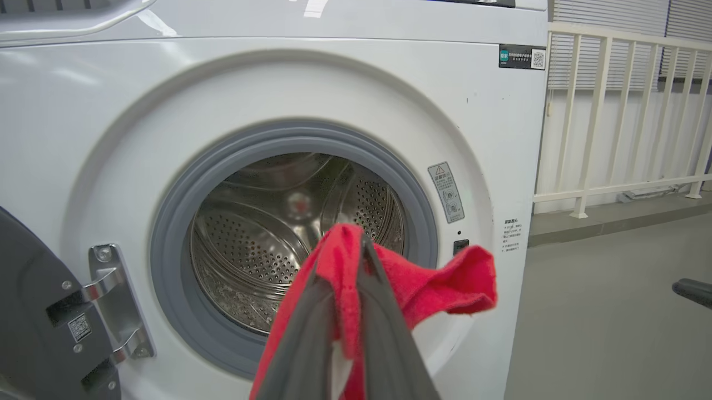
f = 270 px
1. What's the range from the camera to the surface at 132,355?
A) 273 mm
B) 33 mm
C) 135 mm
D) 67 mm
A
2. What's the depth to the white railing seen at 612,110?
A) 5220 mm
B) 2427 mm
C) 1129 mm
C
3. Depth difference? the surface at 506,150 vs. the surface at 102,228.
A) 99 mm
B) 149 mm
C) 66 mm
C
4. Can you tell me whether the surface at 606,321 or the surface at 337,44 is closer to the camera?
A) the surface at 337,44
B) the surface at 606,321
A
